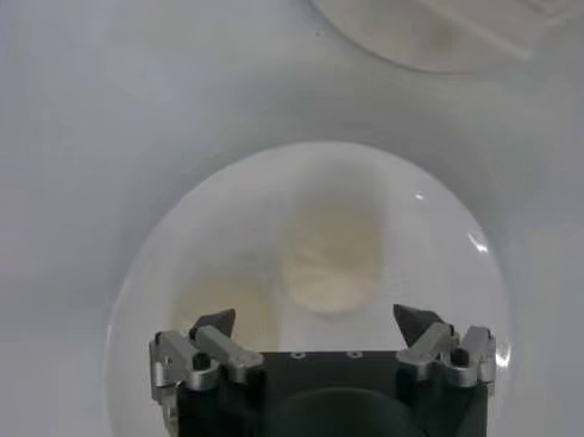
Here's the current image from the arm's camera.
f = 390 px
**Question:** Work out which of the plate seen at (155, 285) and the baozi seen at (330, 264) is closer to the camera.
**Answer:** the plate

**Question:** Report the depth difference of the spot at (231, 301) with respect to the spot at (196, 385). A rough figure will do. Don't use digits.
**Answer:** one hundred forty-three millimetres

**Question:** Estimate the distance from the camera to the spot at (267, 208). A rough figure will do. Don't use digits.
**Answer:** two hundred eighty-six millimetres

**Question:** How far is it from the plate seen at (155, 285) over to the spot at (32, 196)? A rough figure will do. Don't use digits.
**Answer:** one hundred one millimetres

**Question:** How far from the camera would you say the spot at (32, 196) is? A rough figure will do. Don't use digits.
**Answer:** two hundred sixty-four millimetres

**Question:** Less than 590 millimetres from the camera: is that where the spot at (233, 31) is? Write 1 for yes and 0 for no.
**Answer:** 1

